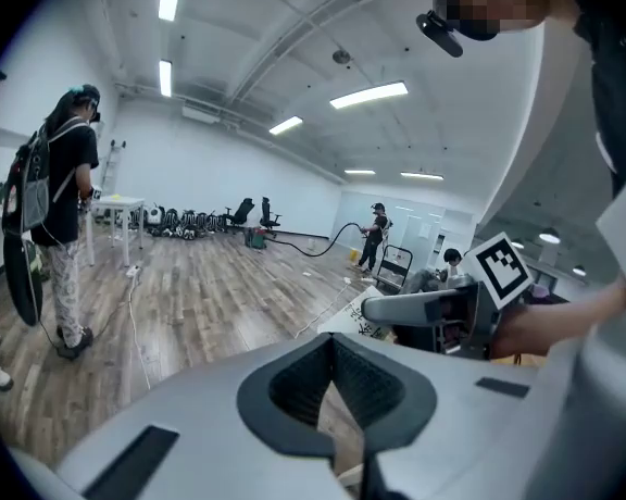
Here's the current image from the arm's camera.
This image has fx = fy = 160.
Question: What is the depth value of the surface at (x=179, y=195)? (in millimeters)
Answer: The surface at (x=179, y=195) sits about 3571 millimeters away.

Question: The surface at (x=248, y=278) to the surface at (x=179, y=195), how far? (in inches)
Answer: Just about 138.2 inches.

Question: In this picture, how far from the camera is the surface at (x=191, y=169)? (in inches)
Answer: I'd estimate 140.6 inches.

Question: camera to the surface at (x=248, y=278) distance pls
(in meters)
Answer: 2.086 meters or so.

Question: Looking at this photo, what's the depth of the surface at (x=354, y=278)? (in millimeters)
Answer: Maybe 3039 millimeters.

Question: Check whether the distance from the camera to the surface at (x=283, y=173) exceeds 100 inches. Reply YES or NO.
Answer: YES.

